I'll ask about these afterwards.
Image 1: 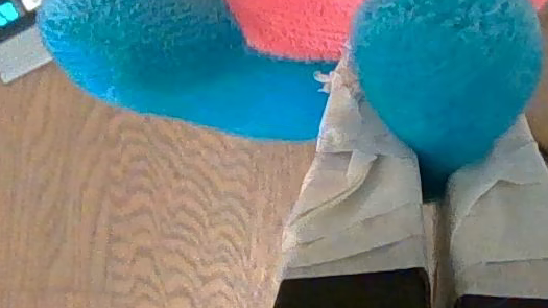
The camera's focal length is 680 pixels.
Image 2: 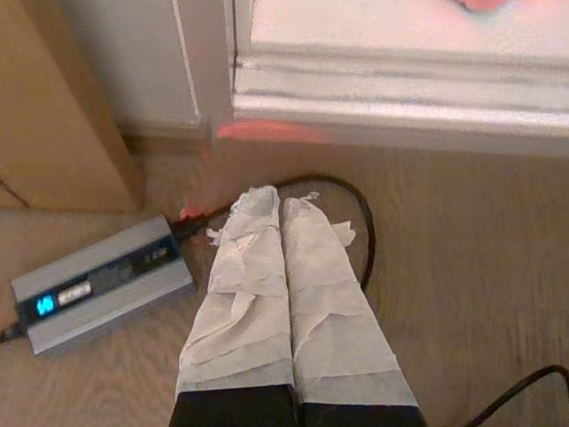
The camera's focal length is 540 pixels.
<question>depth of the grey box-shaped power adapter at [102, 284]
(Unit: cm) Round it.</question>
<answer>It's roughly 64 centimeters from the lens.</answer>
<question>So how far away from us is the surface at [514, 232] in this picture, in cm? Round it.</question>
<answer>That's 76 centimeters.</answer>
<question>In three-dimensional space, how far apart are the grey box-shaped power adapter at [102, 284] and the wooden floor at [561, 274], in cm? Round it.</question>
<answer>Approximately 59 centimeters.</answer>
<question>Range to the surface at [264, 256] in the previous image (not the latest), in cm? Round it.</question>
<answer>Approximately 68 centimeters.</answer>
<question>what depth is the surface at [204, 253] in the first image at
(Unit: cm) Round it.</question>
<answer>About 68 centimeters from the camera.</answer>
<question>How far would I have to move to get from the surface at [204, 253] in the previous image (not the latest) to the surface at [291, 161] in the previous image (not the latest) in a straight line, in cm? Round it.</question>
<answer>About 13 centimeters.</answer>
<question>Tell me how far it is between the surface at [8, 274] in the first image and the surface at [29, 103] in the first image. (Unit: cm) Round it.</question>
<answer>Straight line: 17 centimeters.</answer>
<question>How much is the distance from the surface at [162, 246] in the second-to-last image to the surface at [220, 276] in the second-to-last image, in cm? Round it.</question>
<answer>Close to 6 centimeters.</answer>
